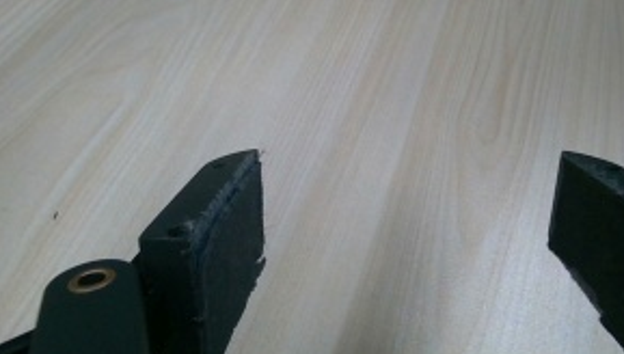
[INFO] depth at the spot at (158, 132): 20.5 cm
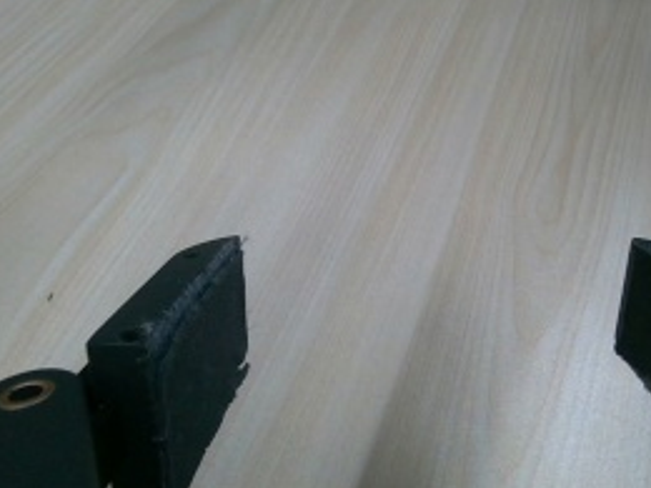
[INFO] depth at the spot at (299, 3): 27.0 cm
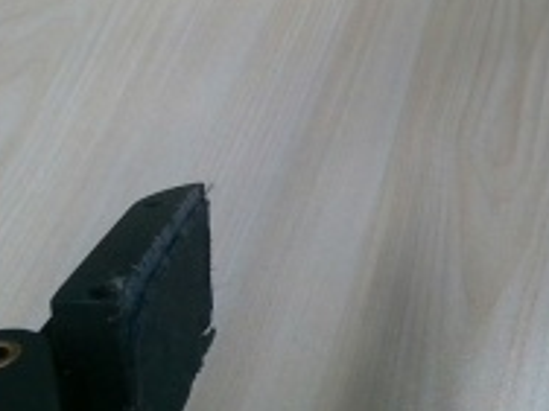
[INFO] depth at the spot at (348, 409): 16.1 cm
